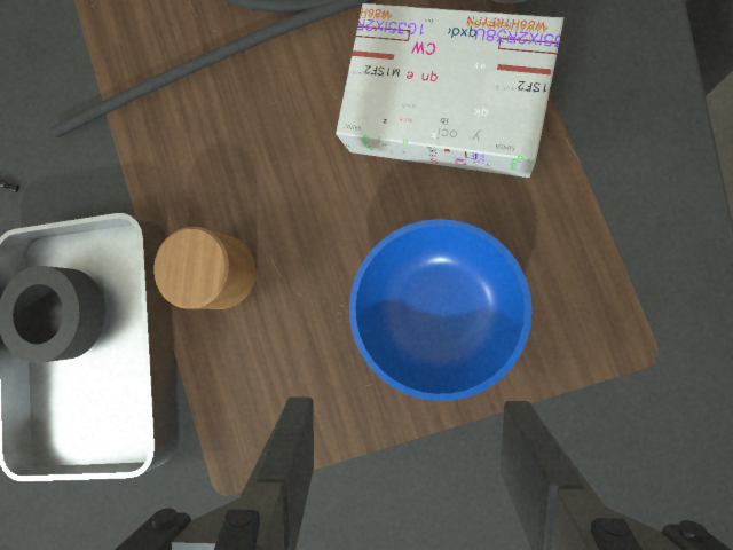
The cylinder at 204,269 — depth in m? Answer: 0.239
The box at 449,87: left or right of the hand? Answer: right
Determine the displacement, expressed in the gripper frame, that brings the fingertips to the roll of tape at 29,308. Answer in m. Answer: 0.204 left, 0.007 up and 0.123 forward
